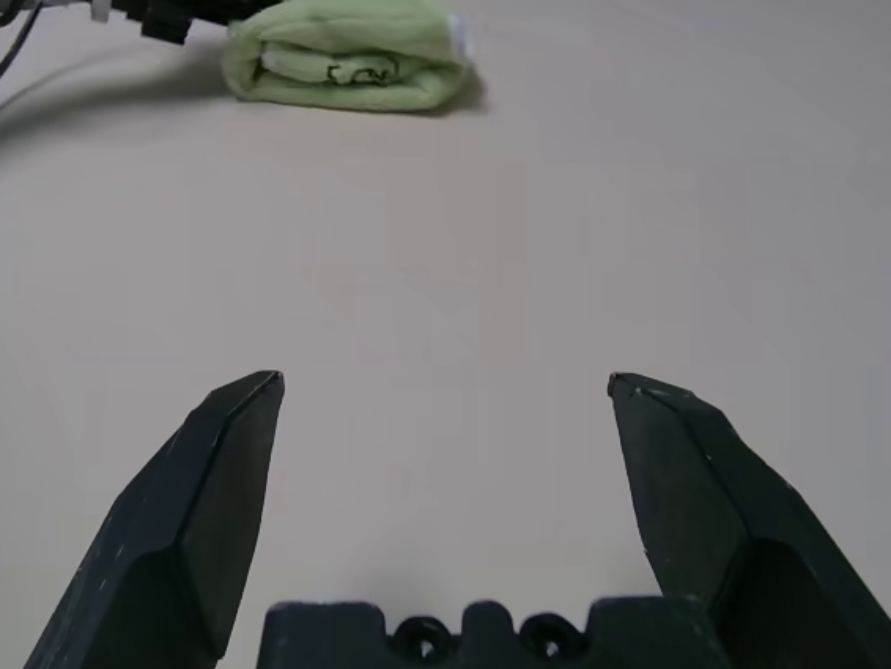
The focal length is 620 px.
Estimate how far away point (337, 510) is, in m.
0.185
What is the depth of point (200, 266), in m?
0.270
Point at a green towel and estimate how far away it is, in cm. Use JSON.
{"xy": [353, 40], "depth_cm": 36.6}
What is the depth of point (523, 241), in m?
0.291
